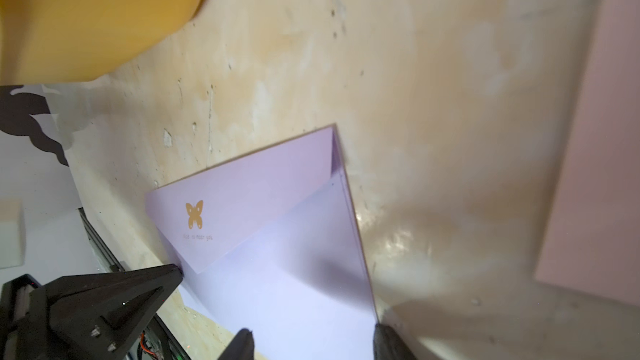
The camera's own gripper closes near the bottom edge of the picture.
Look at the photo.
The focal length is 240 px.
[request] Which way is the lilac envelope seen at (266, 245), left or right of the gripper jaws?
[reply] Left
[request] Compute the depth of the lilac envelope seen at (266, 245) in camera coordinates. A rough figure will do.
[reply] About 13cm
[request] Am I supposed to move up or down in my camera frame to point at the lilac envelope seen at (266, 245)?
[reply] Up
